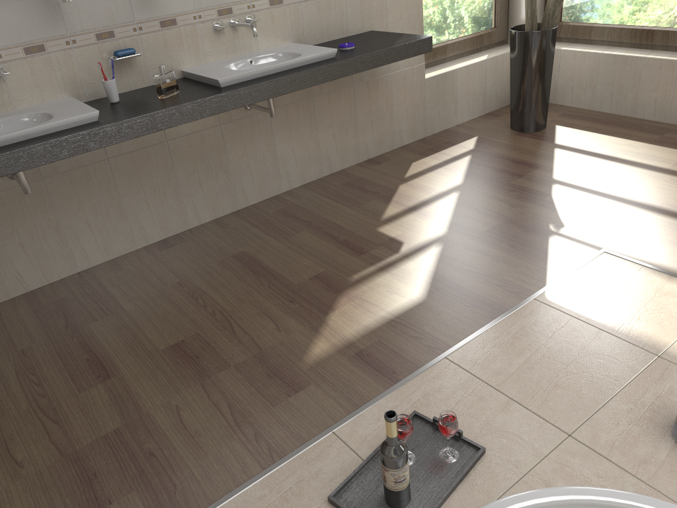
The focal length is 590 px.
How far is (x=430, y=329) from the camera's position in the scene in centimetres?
221

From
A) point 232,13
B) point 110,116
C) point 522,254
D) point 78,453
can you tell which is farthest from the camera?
point 232,13

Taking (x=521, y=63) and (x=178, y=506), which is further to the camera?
(x=521, y=63)

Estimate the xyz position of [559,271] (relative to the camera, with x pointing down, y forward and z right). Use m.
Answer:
(0.07, 2.45, 0.93)

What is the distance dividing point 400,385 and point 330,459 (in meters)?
0.37

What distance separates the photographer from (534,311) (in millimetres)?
2233

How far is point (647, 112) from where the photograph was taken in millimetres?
3890

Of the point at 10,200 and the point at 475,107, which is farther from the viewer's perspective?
the point at 475,107

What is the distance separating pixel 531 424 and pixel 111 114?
1976mm

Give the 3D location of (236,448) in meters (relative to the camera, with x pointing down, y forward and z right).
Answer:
(0.60, 1.80, -0.31)

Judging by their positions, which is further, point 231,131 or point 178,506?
point 231,131

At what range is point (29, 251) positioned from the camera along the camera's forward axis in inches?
107

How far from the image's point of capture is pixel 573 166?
3374 millimetres

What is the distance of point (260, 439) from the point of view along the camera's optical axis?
1.82 meters

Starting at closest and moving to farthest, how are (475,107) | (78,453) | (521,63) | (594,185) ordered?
(78,453) → (594,185) → (521,63) → (475,107)

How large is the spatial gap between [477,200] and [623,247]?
0.79 m

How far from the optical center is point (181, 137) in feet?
9.82

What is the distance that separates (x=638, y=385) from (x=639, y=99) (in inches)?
107

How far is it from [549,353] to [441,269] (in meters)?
0.67

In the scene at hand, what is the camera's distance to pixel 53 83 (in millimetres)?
2557

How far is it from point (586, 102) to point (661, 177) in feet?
4.22

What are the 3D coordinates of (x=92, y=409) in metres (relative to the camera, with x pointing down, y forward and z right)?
(0.54, 2.03, -0.85)

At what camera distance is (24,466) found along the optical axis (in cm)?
183
